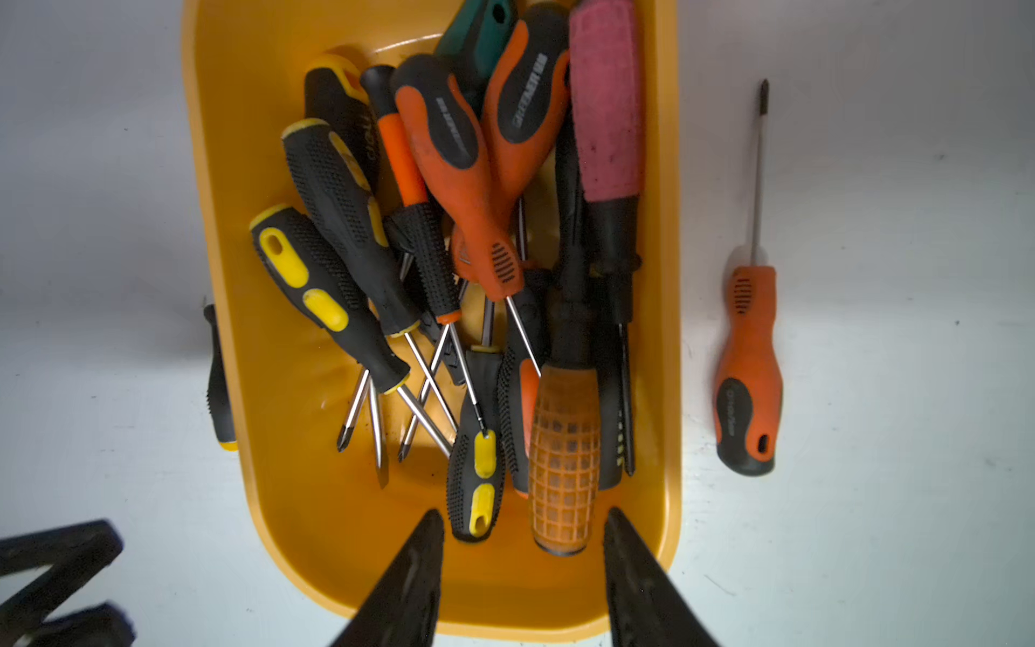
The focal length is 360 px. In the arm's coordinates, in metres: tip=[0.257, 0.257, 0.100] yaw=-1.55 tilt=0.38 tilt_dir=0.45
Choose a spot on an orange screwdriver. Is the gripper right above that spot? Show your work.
Orange screwdriver: pixel (749, 383)
Where the gripper would land: (537, 456)
Gap right in the image ≈ 0.083 m
Gap up in the image ≈ 0.021 m
Image right, in the arm's axes = (cos(yaw), sin(yaw)) = (cos(-1.55), sin(-1.55)) = (0.021, -1.000)
Image up, in the arm's axes = (-sin(yaw), cos(yaw)) = (1.000, 0.021)
Move = gap right × image right + gap up × image up = 0.083 × (0.021, -1.000) + 0.021 × (1.000, 0.021) = (0.023, -0.083) m
Target = tip + move = (0.257, 0.257) + (0.023, -0.083) = (0.280, 0.174) m
Distance to move = √(0.023² + (-0.083)²) = 0.086 m
Lined up (within 0.02 m)? 0.086 ≥ 0.02, so no
